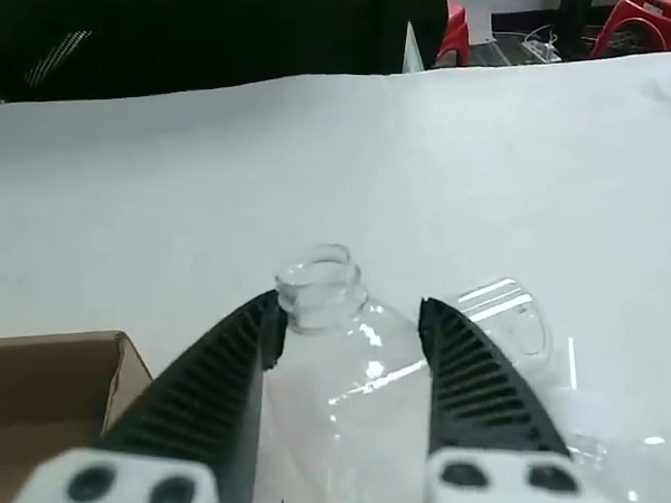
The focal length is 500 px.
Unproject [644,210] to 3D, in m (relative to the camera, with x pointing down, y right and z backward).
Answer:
(-0.022, 0.166, -0.269)

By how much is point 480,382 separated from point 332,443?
112 mm

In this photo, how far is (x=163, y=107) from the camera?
0.369 m

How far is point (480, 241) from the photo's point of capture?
0.261 meters

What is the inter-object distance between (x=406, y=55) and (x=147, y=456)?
0.506 meters

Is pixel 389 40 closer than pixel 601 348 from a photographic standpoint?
No

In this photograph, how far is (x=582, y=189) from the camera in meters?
0.283

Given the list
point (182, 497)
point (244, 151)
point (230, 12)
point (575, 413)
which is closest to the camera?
point (182, 497)

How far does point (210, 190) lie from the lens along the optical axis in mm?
304

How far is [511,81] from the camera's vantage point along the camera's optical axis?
367 millimetres

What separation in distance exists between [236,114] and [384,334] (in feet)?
0.684

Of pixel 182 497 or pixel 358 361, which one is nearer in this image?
pixel 182 497

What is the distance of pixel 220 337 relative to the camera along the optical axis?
115mm

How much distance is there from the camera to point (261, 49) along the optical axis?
17.95 inches

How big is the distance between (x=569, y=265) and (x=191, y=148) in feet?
0.785

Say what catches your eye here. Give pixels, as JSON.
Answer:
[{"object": "clear bottle", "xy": [336, 375]}]

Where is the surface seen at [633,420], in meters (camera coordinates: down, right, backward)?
(0.066, 0.115, -0.193)

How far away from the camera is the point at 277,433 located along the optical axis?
0.200m
